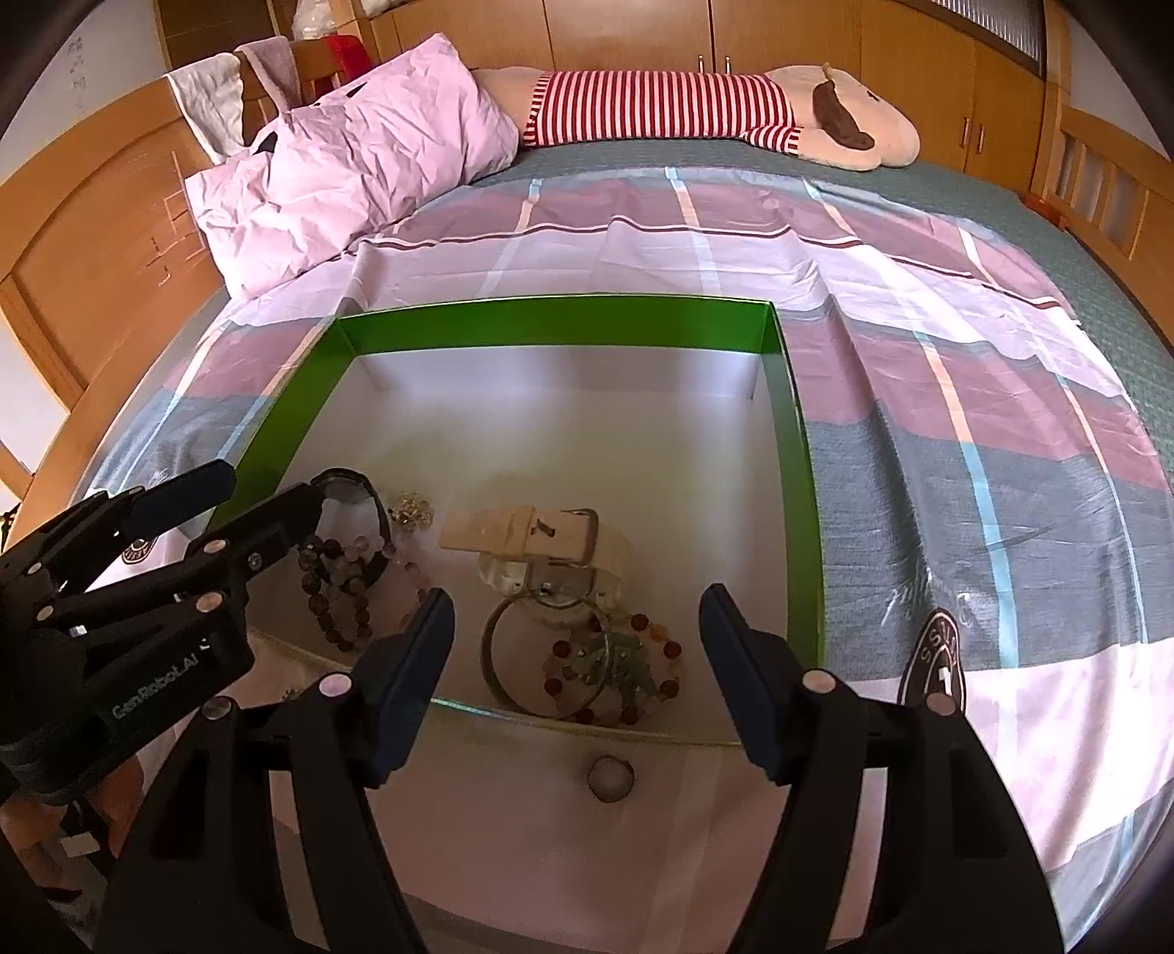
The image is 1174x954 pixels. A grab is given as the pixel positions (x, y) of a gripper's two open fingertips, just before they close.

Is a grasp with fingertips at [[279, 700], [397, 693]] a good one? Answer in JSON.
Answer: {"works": false, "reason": "slips"}

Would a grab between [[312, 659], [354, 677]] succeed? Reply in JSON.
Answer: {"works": false, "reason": "too_narrow"}

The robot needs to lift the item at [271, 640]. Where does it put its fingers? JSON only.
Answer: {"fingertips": [[324, 695], [340, 640]]}

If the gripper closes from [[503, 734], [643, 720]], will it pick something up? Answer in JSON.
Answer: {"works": false, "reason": "too_narrow"}

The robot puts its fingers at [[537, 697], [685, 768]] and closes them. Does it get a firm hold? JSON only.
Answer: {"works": false, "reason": "finger_hits_object"}

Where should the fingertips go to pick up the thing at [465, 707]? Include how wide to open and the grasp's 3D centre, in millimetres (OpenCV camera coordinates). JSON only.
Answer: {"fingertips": [[555, 763], [566, 693]], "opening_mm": 26, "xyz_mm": [-6, 85, 138]}

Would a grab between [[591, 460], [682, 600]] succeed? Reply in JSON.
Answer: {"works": false, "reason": "slips"}

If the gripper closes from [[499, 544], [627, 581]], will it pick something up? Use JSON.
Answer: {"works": false, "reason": "finger_hits_object"}

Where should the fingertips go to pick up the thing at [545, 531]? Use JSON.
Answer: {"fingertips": [[510, 492], [569, 648]]}

